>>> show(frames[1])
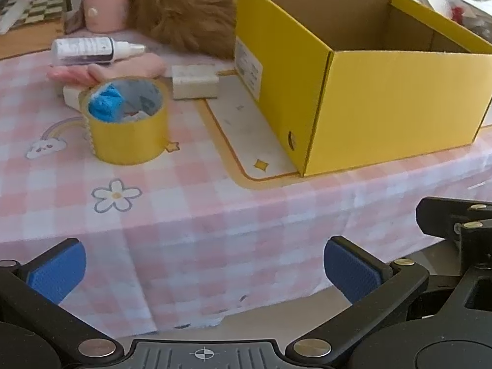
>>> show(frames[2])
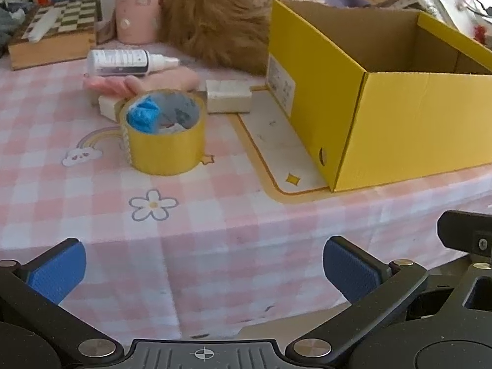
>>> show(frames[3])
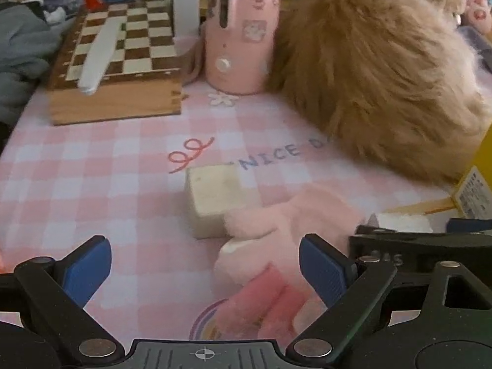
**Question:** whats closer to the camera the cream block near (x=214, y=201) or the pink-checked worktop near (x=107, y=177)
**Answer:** the cream block

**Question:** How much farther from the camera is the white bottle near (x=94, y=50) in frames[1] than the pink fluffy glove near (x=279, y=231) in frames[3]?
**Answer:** 5.9 inches

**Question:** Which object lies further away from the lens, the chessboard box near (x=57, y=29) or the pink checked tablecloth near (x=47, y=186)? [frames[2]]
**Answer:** the chessboard box

